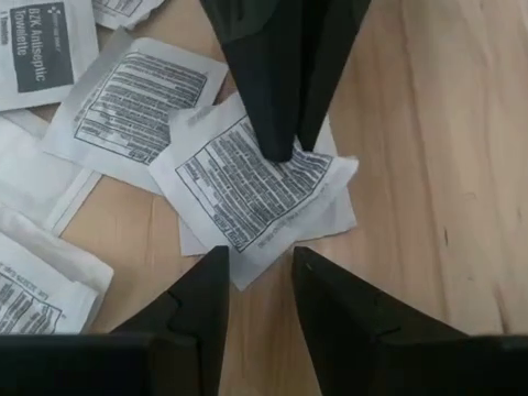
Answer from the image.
Which direction, right or left as seen in the image, should the narrow white strip packet @ (x=147, y=78) be nudged to get it farther from the small packet @ (x=19, y=43)?
Options: left | right
Answer: right
If this photo were mirrored left to right, would the small packet @ (x=19, y=43) end up on the right half?
Options: no | yes
Answer: yes
From which side should air be blown at the narrow white strip packet @ (x=147, y=78) to move it away from the photo's middle, left or right?
Options: left | right
Answer: right
